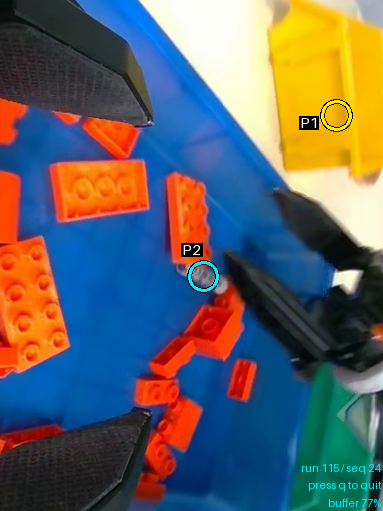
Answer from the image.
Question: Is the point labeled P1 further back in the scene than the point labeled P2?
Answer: Yes.

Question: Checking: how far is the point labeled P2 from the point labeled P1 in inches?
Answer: 7.8

